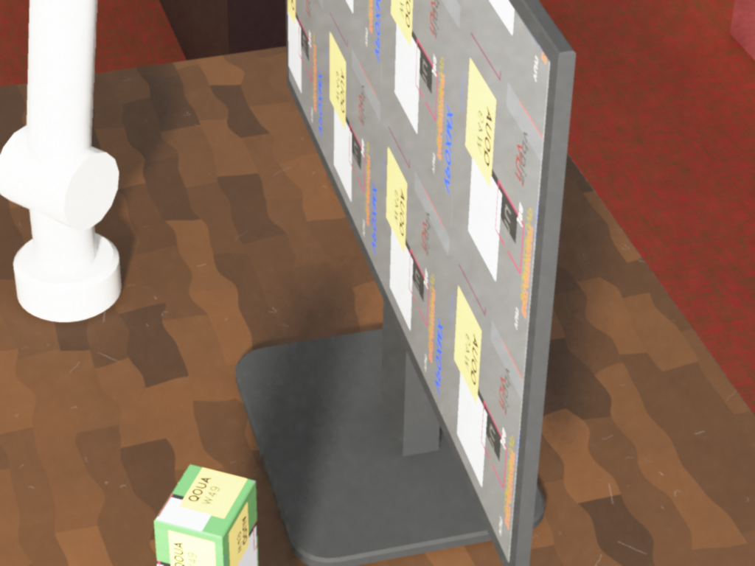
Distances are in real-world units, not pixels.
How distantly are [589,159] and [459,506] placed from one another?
192.8 cm

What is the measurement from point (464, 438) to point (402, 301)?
127mm

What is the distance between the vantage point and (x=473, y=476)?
105.9 centimetres

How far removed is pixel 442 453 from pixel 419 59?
335 mm

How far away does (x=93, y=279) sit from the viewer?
138.2 cm

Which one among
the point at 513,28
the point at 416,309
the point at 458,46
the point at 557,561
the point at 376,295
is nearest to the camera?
the point at 513,28

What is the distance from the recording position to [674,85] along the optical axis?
329.9cm

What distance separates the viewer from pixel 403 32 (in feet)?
3.490

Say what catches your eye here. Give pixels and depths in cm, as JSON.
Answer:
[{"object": "monitor", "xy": [450, 271], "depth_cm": 104.3}]

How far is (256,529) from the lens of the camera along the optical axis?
99.5cm

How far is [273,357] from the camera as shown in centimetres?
135.2

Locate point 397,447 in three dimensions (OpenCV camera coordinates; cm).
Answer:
(1.4, 11.1, 127.8)

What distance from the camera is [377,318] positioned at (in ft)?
4.610

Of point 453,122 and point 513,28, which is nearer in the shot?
point 513,28

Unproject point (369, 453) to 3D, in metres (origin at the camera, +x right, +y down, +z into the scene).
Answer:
(-0.006, 0.114, 1.273)

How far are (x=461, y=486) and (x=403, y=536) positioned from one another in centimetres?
6.1

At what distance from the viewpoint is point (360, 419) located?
51.17 inches

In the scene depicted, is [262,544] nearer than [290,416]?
Yes
